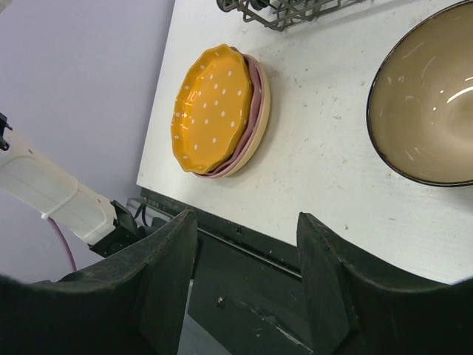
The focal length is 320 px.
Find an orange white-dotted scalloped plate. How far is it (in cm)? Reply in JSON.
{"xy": [211, 107], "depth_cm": 49.3}
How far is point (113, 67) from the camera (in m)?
0.782
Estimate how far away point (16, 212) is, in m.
0.693
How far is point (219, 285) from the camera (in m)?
0.477
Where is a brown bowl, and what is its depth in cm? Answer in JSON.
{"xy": [468, 103], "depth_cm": 25.4}
